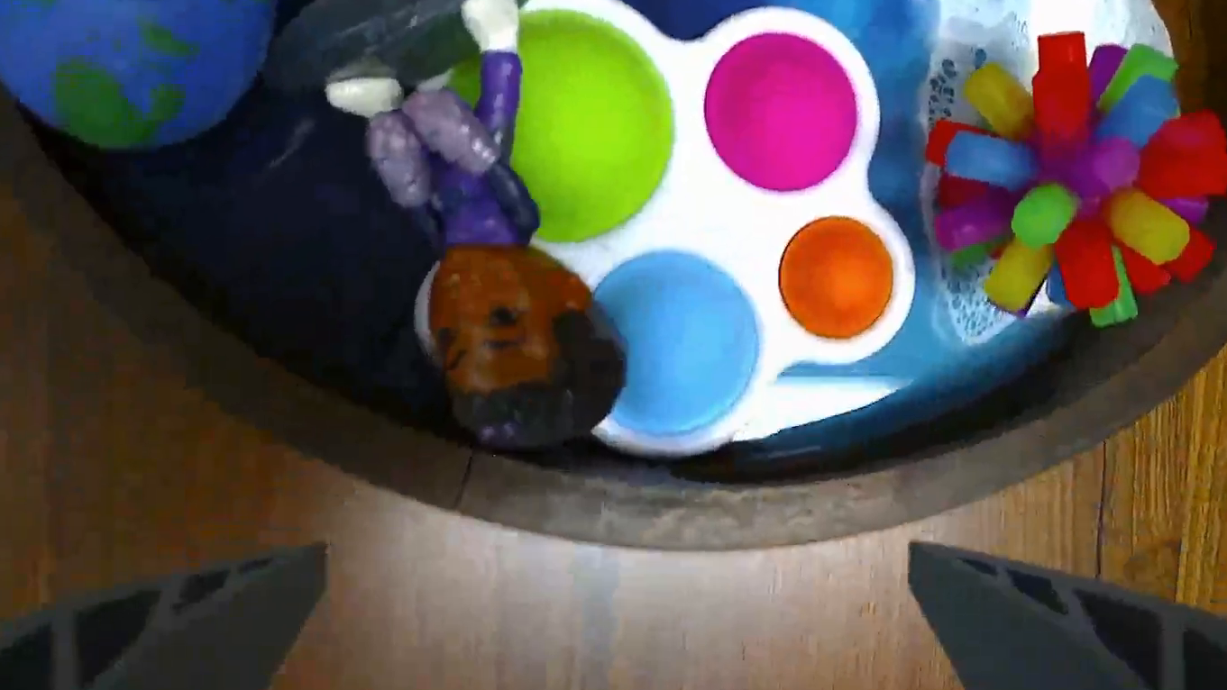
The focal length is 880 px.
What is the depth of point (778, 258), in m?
0.234
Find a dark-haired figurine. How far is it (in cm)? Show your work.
Location: (532, 357)
Edges: (437, 88), (576, 436)
Size in the image = √((576 − 437)² + (436 − 88)²) = 375 px
True size ≈ 7.8 cm
Depth = focal length × true size ÷ size in the image = 880 × 7.8 ÷ 375 = 18.3 cm
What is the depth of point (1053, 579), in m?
0.089
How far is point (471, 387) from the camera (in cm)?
17.7
